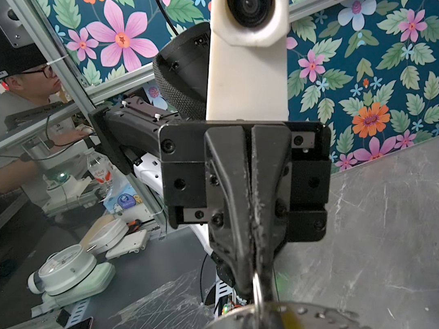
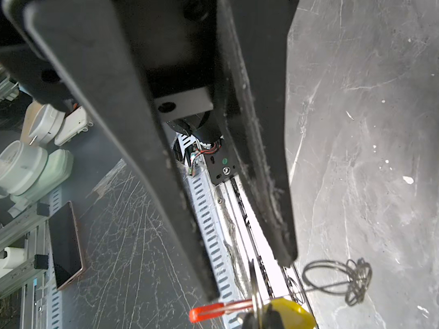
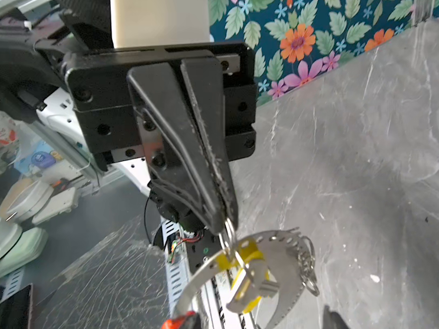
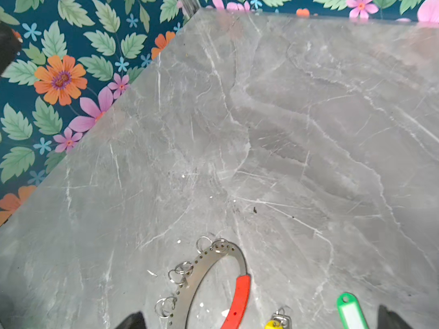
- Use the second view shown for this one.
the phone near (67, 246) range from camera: 0.62 metres
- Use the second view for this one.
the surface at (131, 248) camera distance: 0.54 metres
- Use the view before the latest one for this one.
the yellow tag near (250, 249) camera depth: 0.11 metres
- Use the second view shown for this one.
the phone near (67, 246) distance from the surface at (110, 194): 0.13 metres
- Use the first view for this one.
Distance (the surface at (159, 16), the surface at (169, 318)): 0.59 metres
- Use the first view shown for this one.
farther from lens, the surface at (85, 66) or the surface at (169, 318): the surface at (85, 66)
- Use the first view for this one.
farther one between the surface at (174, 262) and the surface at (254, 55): the surface at (174, 262)
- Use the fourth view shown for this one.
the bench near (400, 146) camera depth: 0.33 metres
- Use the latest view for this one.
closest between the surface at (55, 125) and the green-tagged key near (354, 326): the green-tagged key near (354, 326)
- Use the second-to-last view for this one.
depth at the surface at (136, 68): 0.13 metres
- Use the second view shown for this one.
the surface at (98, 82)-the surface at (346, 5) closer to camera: the surface at (98, 82)
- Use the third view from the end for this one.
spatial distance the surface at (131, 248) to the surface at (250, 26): 0.52 metres
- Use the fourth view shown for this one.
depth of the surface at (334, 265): 0.29 metres
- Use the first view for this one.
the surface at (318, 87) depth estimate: 0.67 metres
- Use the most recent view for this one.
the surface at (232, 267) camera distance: 0.34 metres
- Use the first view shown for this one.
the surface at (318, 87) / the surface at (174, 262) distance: 0.54 metres
